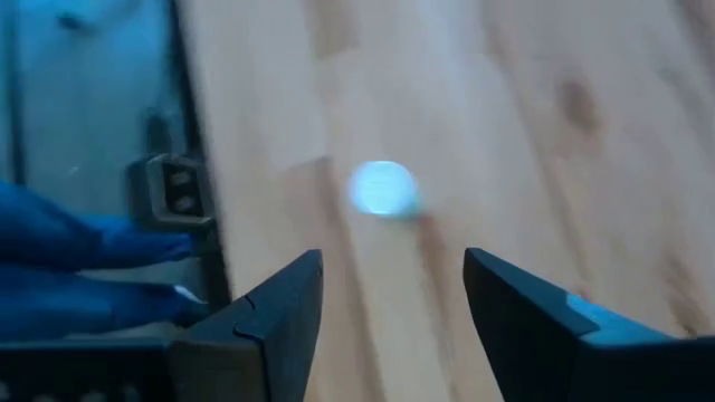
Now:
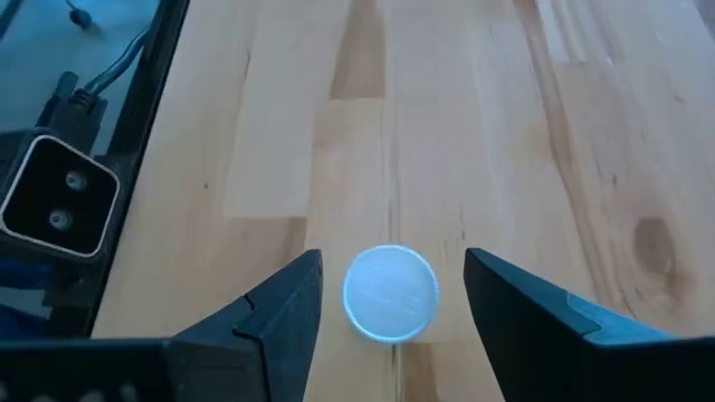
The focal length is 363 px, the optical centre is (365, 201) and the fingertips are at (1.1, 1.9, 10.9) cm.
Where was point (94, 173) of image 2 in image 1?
[190, 168]
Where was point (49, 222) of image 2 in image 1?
[176, 208]
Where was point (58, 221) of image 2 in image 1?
[185, 205]
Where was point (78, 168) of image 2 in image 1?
[185, 170]
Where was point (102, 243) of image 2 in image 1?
[208, 211]
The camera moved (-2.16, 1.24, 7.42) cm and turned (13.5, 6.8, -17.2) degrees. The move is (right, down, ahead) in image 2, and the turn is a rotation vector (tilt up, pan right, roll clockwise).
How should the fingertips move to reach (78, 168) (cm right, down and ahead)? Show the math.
Same point in image 1: (185, 170)
Lens distortion: small
Corrected for the turn = (185, 170) rotated by (-13.5, -6.8, 17.2) degrees = (136, 194)
Disparity in x = 136 - 78 = 58 px
Pixels from centre = 136 - 365 = -229 px
Depth = (focal length × move right - pixels from centre × move ahead) / disparity = (363 × (-2.16) - (-229) × 7.42) / 58 = (-784.08 - (-1699.18)) / 58 = 915.1 / 58 = 15.8 cm
Right of the camera ≈ -12.7 cm
Down from the camera ≈ -1.5 cm
From the fingertips = (right, down, depth) - fingertips = (-12.7, -1.5, 15.8) - (1.1, 1.9, 10.9) = (-13.8, -3.4, 4.9) cm
Between the fingers? no
